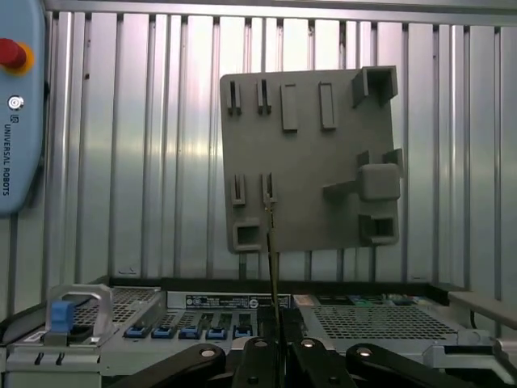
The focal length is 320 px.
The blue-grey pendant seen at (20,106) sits 13.9in from the camera.
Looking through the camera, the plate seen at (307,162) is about 15.1in away.
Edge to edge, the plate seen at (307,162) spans 7.9in.
